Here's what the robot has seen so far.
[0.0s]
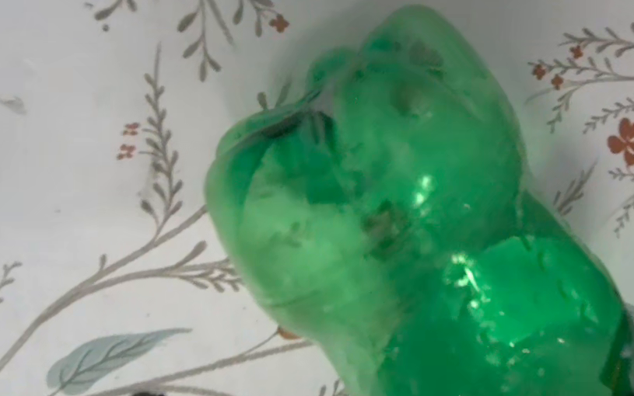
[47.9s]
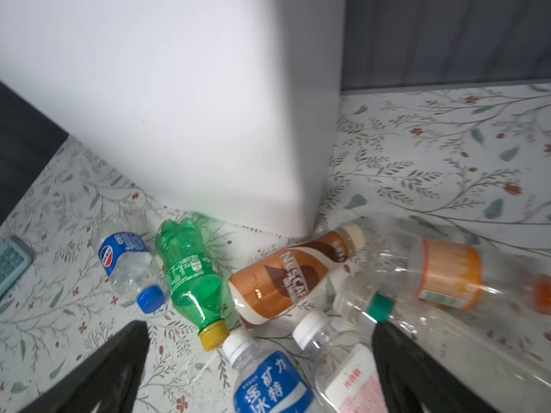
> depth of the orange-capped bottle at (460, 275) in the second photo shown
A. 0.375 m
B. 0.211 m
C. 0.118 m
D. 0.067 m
B
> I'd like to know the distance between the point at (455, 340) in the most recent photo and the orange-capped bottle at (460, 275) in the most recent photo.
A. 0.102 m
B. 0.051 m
B
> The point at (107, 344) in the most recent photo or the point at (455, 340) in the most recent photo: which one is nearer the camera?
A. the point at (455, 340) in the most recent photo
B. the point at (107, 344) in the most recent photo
B
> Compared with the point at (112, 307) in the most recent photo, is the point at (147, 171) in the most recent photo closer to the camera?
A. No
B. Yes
B
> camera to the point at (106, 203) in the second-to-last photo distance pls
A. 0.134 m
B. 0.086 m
A
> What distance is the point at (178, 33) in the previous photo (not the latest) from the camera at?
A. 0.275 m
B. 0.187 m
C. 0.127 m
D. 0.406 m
C
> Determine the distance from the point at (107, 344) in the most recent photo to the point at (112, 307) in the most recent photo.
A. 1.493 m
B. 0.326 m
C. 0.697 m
B
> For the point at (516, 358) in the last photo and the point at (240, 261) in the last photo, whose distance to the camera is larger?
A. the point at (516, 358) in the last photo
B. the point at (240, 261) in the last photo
B
